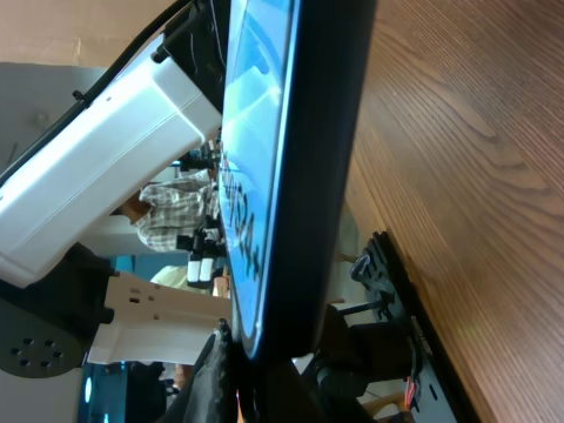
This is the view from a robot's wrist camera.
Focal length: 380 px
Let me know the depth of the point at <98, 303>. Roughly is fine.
11in.
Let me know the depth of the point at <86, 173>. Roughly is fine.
8in.
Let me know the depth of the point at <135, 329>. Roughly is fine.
11in.
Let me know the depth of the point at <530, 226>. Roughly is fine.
13in.
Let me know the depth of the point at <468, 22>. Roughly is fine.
15in.
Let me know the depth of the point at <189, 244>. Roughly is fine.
70in.
